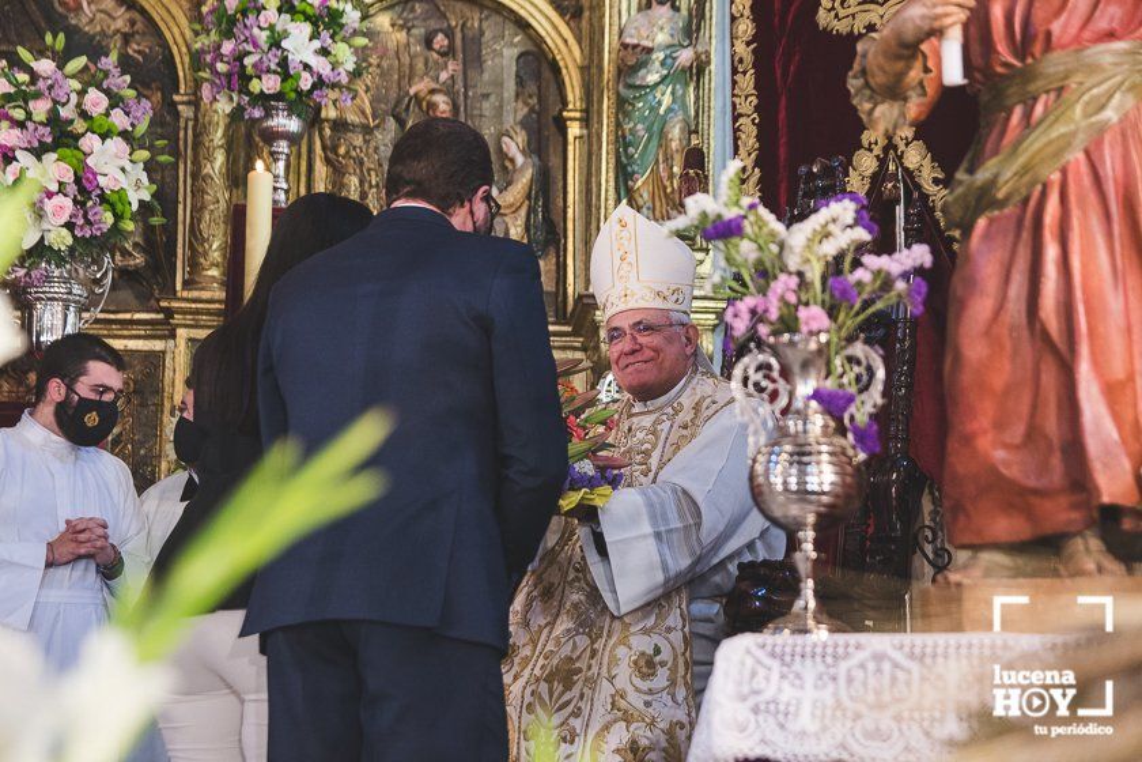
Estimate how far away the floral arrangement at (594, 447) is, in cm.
362.9
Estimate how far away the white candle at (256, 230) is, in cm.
365.0
